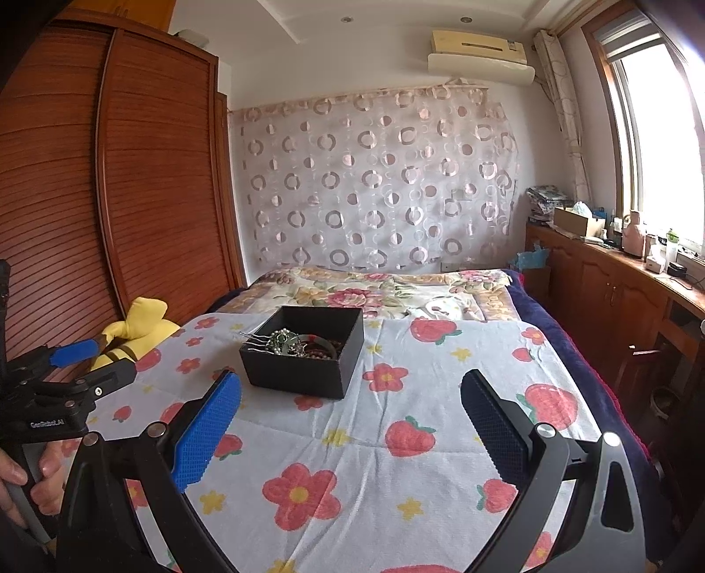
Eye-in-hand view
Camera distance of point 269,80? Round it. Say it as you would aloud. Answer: One hundred seventy-four centimetres.
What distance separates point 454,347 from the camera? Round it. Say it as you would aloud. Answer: Thirty-seven centimetres.
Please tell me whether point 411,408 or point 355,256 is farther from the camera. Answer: Point 355,256.
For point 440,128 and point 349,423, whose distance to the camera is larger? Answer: Point 440,128.
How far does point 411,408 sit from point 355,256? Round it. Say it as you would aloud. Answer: Two hundred two centimetres.
